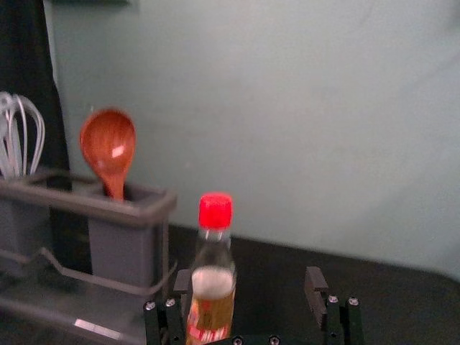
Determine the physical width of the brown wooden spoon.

approximately 5.3 centimetres

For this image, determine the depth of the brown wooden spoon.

approximately 28.6 centimetres

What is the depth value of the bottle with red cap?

approximately 26.2 centimetres

